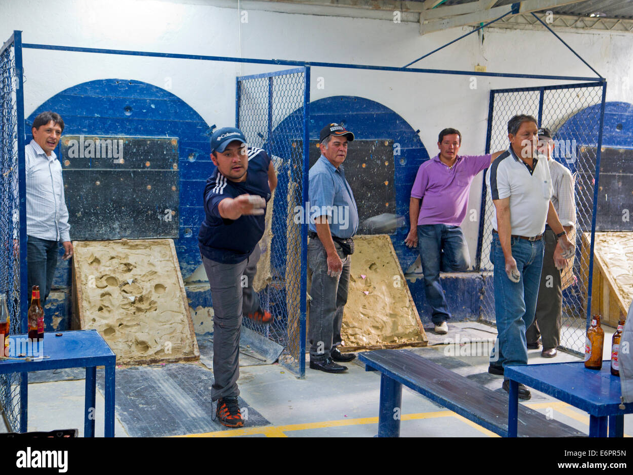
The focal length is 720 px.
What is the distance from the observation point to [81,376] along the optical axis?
20.7 ft

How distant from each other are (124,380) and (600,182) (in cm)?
641

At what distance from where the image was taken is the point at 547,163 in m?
5.73

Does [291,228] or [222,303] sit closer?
[222,303]

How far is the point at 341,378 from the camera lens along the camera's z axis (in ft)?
21.1

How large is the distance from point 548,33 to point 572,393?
22.5 feet

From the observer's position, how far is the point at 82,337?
398 centimetres

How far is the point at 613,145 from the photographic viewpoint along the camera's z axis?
934 centimetres

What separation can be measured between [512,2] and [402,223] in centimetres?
287

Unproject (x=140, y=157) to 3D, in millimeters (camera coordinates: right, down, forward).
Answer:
(-1795, -817, 7315)

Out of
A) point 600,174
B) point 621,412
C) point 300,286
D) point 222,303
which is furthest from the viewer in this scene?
point 600,174

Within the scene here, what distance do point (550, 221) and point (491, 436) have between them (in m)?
1.97

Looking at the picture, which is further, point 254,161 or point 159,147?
point 159,147

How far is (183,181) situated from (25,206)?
273 cm

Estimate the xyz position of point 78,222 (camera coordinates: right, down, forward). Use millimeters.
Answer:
(-2358, -149, 7106)

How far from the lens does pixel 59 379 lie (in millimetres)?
6187

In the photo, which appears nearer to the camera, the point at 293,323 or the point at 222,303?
the point at 222,303

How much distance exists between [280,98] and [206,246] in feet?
8.71

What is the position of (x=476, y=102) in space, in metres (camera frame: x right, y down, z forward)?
(1.95, -1.65, 8.73)

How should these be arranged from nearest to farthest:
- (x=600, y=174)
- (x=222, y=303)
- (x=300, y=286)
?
(x=222, y=303) → (x=300, y=286) → (x=600, y=174)

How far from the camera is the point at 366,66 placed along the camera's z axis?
6248 mm

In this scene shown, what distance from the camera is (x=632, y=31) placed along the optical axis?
9.38m

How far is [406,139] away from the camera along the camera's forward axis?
839cm
